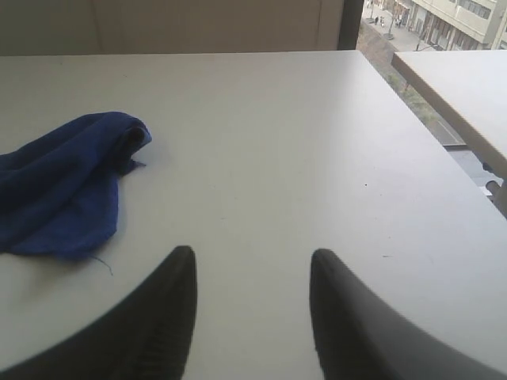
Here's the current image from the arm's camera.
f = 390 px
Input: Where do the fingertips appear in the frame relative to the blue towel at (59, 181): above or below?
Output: The fingertips appear below the blue towel at (59, 181) in the frame.
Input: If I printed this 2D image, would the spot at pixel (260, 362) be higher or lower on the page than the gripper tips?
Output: The spot at pixel (260, 362) is lower in the 2D image.
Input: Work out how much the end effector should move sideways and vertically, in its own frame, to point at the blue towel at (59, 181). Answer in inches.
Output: Move 6.9 inches to the left and 2.5 inches down.
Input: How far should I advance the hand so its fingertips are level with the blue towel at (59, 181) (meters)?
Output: Something like 0.238 meters.
